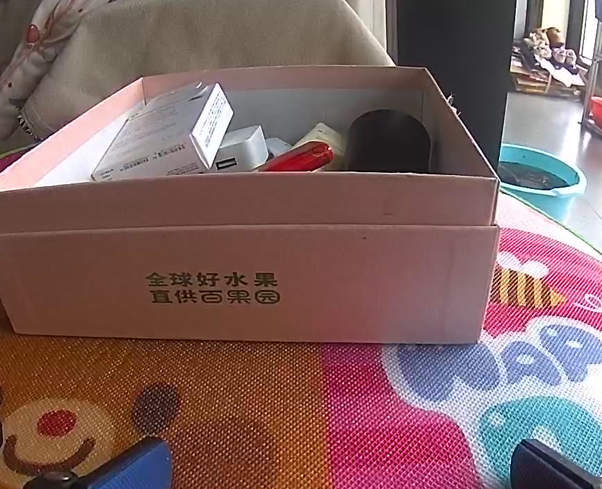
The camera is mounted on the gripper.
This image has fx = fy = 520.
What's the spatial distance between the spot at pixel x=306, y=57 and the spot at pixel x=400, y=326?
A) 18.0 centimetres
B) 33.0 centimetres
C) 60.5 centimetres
B
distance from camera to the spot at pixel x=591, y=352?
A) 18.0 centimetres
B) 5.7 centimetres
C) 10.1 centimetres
A
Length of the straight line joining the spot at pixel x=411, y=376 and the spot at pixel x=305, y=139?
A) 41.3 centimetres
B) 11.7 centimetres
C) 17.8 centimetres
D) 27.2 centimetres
C
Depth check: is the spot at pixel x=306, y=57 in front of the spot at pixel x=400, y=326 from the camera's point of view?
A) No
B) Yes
A
